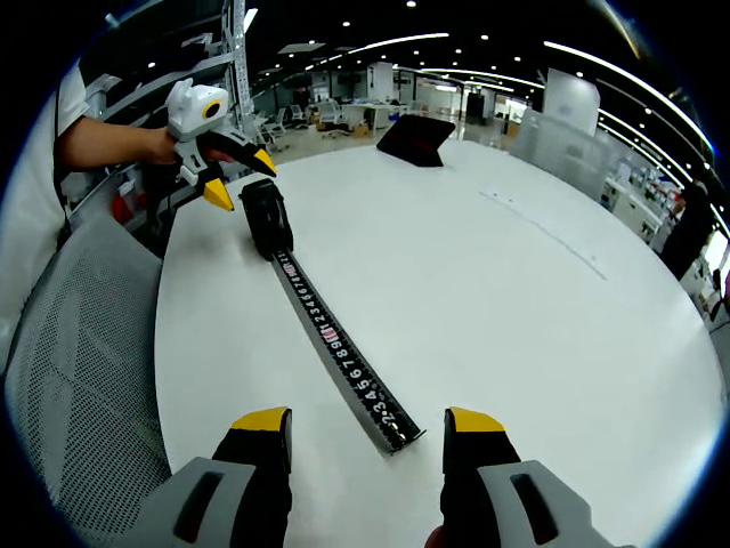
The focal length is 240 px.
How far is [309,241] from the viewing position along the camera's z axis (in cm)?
29.4

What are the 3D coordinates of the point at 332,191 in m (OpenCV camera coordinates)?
(-0.065, -0.174, 0.399)

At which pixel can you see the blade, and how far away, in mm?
(339,348), 179 mm

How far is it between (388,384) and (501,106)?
6358 mm

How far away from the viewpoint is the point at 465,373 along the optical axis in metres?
0.173

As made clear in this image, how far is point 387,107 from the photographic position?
364.2cm

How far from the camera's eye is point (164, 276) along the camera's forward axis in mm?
265

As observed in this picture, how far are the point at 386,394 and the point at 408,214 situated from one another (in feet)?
0.860

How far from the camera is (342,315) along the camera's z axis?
8.43 inches

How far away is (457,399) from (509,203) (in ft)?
1.270

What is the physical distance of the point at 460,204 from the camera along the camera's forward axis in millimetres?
364

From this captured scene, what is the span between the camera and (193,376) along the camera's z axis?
16.5 centimetres

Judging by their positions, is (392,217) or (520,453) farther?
(392,217)

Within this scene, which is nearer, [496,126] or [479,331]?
[479,331]

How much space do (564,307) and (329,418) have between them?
0.273 m

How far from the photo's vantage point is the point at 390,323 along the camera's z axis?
20.8 centimetres

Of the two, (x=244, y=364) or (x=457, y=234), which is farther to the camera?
(x=457, y=234)

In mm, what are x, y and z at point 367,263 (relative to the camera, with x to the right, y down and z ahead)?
(-1, -29, 263)
